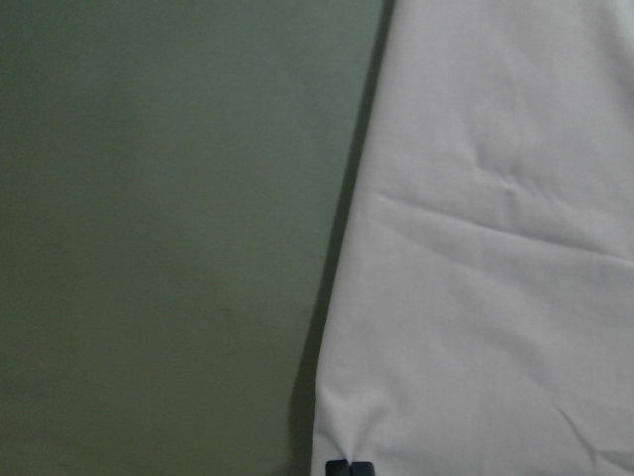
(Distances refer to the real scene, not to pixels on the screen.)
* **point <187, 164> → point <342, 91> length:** 6.4 centimeters.
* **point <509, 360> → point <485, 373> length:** 1.1 centimeters.
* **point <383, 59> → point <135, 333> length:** 13.8 centimeters.
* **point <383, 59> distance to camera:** 18.0 centimeters.
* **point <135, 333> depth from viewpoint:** 16.1 centimeters.
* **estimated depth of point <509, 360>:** 17.9 centimeters.
